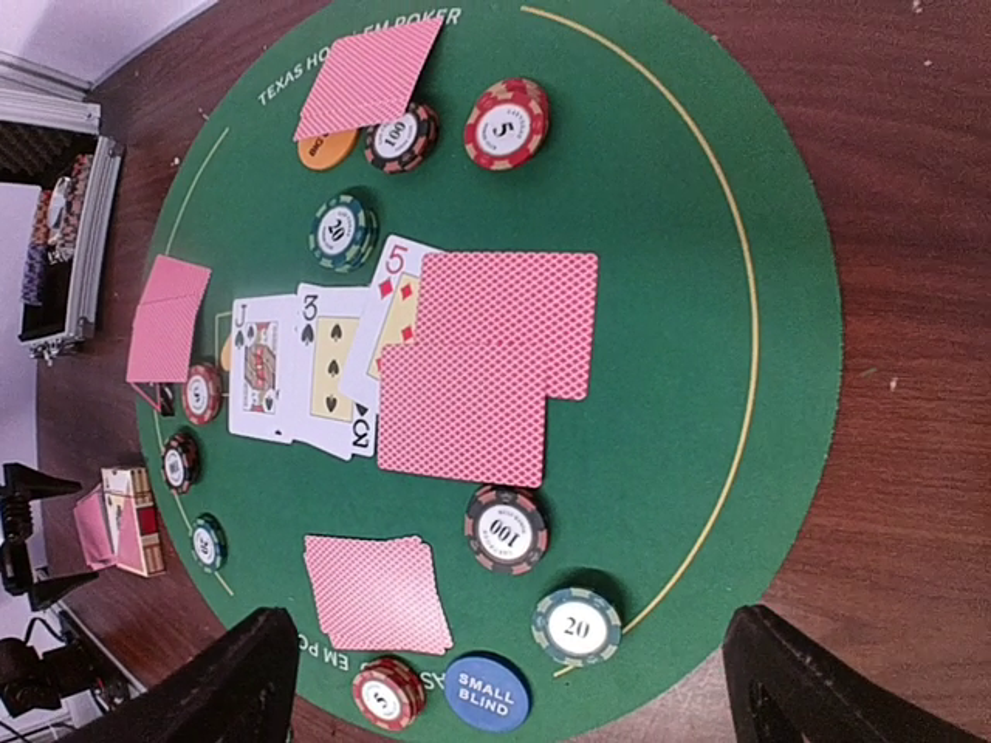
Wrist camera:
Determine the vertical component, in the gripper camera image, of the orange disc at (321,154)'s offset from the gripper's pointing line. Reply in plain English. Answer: Go 0.090 m up.
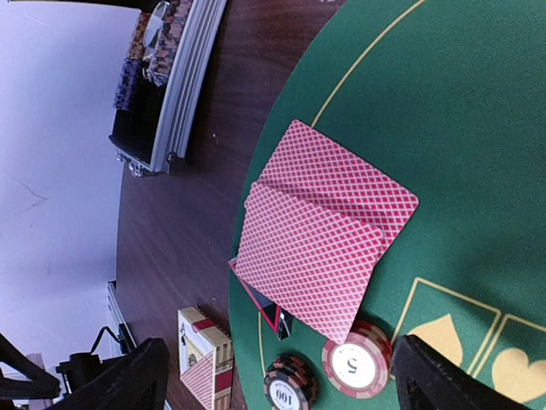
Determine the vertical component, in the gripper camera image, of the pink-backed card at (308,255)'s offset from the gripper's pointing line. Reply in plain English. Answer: Go 0.003 m up.
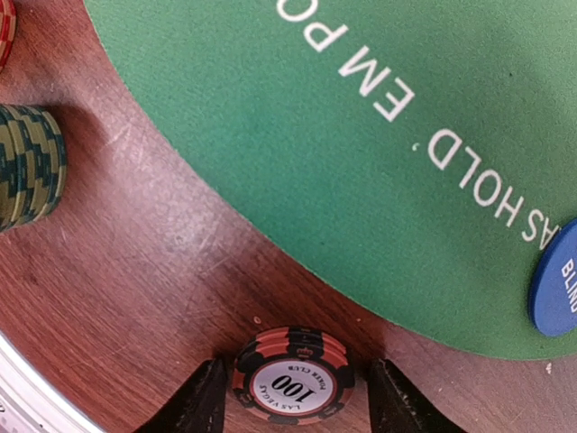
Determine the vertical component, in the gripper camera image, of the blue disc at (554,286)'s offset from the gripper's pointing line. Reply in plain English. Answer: Go 0.033 m up.
